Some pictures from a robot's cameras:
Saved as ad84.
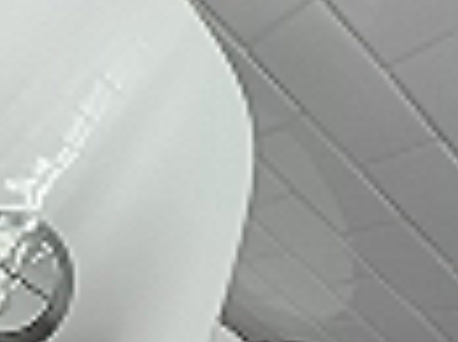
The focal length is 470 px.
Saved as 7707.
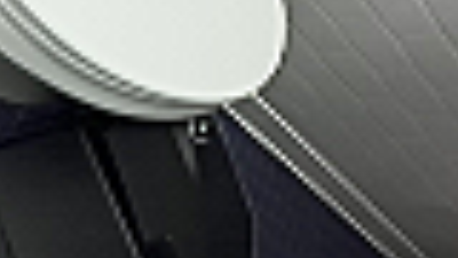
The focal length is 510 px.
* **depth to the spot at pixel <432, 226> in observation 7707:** 1574 mm
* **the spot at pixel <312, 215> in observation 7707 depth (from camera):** 1581 mm
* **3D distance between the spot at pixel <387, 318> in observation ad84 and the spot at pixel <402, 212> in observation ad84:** 208 mm
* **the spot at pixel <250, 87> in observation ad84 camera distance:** 416 mm
